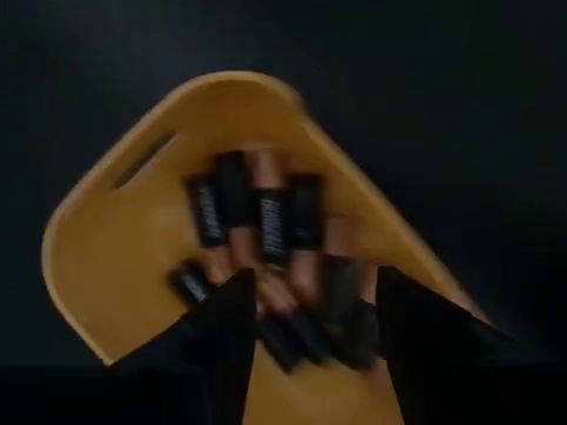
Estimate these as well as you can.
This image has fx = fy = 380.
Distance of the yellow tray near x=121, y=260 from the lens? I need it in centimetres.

14.9

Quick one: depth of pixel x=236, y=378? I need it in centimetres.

7.5

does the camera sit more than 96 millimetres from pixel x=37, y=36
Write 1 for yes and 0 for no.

1

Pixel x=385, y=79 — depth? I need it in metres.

0.164

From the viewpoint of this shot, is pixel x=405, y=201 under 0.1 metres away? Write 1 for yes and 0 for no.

0

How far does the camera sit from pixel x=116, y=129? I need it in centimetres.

18.0

